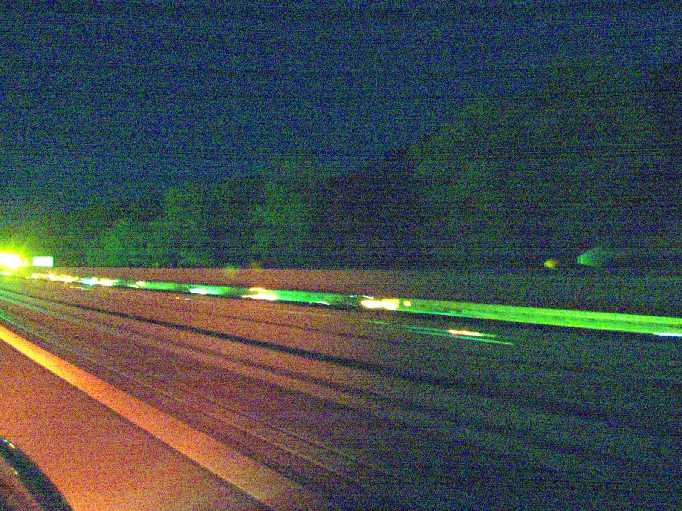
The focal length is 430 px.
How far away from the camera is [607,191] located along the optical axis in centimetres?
3373

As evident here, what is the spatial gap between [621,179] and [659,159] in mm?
4069

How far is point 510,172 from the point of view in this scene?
36.2m

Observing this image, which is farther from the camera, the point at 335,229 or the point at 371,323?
the point at 335,229

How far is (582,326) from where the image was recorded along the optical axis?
2.09m

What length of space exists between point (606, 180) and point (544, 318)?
125ft

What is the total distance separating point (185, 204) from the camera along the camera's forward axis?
7246cm

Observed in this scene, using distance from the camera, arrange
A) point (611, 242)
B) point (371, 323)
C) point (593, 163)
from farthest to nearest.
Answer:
point (611, 242) → point (593, 163) → point (371, 323)

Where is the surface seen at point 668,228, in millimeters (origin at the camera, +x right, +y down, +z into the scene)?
(55970, -4436, 70075)

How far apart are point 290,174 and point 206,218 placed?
29.3 m

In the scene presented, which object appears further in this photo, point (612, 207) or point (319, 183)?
point (319, 183)

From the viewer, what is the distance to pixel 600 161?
1176 inches

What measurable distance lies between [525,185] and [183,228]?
60519mm

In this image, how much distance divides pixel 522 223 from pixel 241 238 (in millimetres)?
47193

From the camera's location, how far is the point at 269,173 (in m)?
58.1

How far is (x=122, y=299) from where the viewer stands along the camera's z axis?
35.3 metres

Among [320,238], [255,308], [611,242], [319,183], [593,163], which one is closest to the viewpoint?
[255,308]

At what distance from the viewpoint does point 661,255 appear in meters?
73.7

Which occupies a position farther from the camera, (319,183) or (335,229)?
(335,229)

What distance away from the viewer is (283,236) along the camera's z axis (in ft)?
175

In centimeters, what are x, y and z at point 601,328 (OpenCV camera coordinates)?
(126, 34, 200)

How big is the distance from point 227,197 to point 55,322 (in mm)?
64131

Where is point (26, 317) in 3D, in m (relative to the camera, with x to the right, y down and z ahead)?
(-8.63, 1.67, 12.12)
